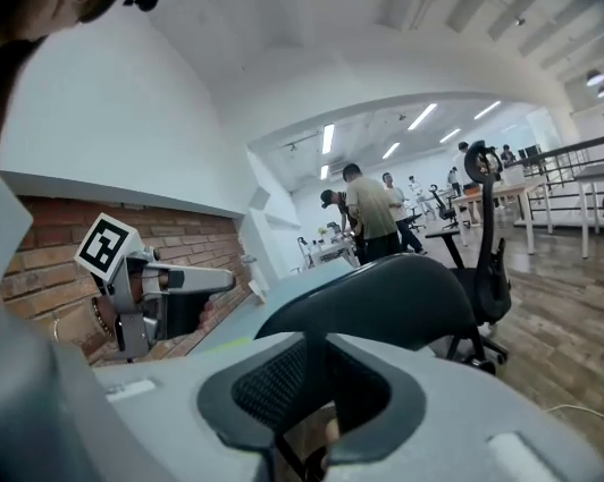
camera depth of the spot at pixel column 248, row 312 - 34.9 inches
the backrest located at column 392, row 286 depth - 10.2 inches
